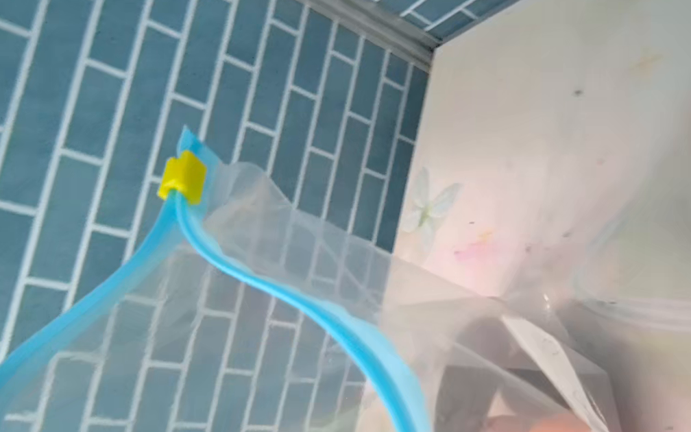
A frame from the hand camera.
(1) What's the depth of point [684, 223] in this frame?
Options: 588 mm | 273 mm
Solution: 273 mm
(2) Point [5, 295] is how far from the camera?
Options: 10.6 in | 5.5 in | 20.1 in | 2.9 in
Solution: 20.1 in
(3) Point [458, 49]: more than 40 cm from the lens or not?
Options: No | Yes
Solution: Yes
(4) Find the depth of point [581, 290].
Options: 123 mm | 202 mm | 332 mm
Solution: 332 mm
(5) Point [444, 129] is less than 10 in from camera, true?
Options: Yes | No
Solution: No
